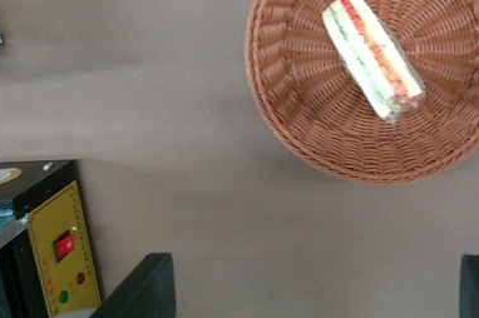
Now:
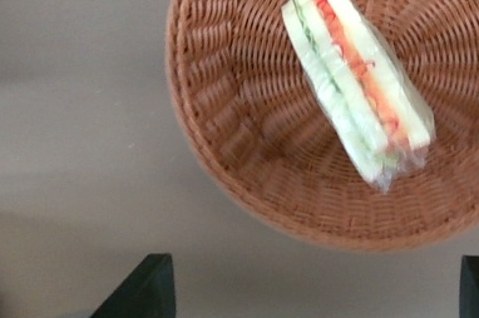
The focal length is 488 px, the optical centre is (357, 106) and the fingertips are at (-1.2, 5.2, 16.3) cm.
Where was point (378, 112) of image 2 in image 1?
[388, 75]
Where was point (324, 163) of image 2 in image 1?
[346, 125]
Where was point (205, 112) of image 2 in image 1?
[268, 82]
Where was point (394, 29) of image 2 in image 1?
[397, 28]
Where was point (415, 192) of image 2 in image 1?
[411, 144]
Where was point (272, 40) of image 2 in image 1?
[314, 35]
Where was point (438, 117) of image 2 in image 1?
[427, 90]
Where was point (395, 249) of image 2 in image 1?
[397, 182]
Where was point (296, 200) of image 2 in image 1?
[328, 148]
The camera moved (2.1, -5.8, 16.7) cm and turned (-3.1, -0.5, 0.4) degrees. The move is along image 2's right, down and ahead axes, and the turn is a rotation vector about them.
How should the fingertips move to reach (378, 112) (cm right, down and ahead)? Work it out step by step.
Match in image 1: (388, 75)
Lens distortion: small
With the camera's turn undone = (388, 75) rotated by (3.1, 0.5, -0.4) degrees = (392, 48)
Parallax in y = 48 − 112 = -64 px
Pixels from centre = 48 − 106 = -58 px
Depth = (focal length × move down − pixels from centre × move ahead) / parallax = (488 × (-5.8) − (-58) × 16.7) / (-64) = (-2830.4 − (-968.6)) / (-64) = -1861.8 / (-64) = 29.1 cm
Right of the camera = (x − centre x) × depth / focal length = (378 − 357) × 29.1 / 488 = 1.3 cm
Down from the camera = (y − centre y) × depth / focal length = (112 − 106) × 29.1 / 488 = 0.4 cm
From the fingertips = (right, down, depth) − fingertips = (1.3, 0.4, 29.1) − (-1.2, 5.2, 16.3) = (2.5, -4.8, 12.8) cm
Between the fingers? no
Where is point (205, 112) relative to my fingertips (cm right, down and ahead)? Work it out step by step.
Match in image 1: (268, 82)
Lens distortion: small
With the camera's turn undone = (268, 82) rotated by (3.1, 0.5, -0.4) degrees = (272, 56)
Parallax in x = 272 − 205 = 67 px
Pixels from centre = 272 − 357 = -85 px
Depth = (focal length × move right − pixels from centre × move ahead) / parallax = (488 × 2.1 − (-85) × 16.7) / 67 = (1024.8 − (-1419.5)) / 67 = 2444.3 / 67 = 36.5 cm
Right of the camera = (x − centre x) × depth / focal length = (205 − 357) × 36.5 / 488 = -11.4 cm
Down from the camera = (y − centre y) × depth / focal length = (112 − 106) × 36.5 / 488 = 0.4 cm
From the fingertips = (right, down, depth) − fingertips = (-11.4, 0.4, 36.5) − (-1.2, 5.2, 16.3) = (-10.2, -4.8, 20.2) cm
Between the fingers? no
